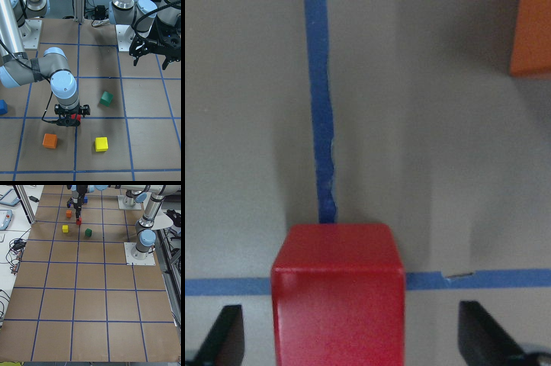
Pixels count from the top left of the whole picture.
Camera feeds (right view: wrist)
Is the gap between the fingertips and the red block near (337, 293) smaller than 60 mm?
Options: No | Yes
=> Yes
